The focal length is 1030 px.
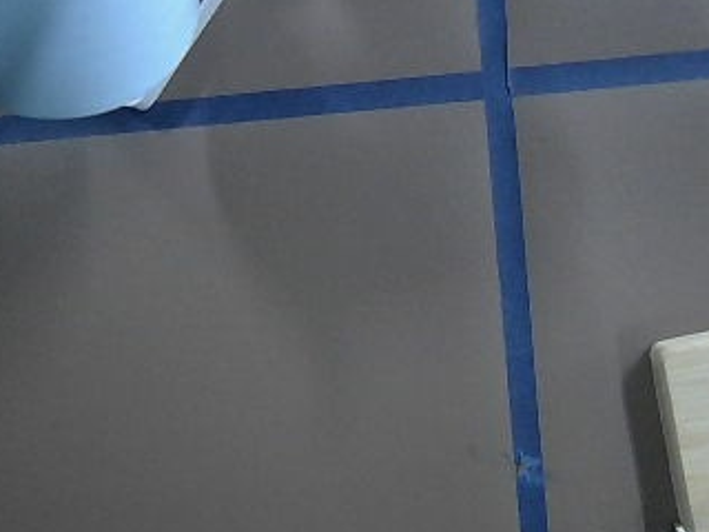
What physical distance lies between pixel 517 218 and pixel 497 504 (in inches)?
3.93

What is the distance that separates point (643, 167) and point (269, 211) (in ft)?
0.425

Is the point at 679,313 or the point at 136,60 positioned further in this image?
the point at 679,313

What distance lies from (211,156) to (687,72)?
0.166m

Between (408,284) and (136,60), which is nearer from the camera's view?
(136,60)

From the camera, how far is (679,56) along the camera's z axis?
0.348 m

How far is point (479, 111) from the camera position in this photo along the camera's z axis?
353 millimetres

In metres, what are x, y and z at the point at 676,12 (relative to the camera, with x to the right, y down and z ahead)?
(0.109, -0.086, 0.347)

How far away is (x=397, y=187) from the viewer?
356mm

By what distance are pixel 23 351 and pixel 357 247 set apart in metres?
0.123

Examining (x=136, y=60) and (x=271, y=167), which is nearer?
(x=136, y=60)

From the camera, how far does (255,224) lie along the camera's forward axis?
36.0 centimetres

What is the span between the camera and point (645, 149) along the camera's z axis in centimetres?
34.9

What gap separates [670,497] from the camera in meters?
0.351

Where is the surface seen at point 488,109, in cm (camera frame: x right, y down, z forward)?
(4.6, -5.4, 35.4)

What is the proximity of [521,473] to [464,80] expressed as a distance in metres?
0.137

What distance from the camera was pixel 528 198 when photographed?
13.89 inches

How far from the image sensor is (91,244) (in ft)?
1.194

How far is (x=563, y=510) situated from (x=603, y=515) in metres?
0.014

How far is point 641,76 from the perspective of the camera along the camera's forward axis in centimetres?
34.9

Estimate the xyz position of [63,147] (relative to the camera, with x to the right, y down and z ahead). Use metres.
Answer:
(-0.100, -0.041, 0.364)
